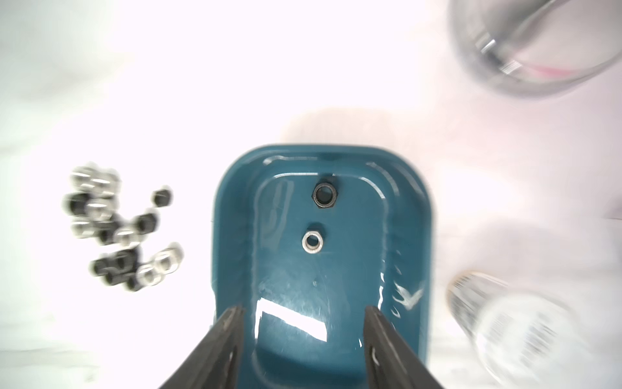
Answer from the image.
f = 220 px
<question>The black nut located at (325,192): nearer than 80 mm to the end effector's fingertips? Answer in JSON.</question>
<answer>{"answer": false}</answer>
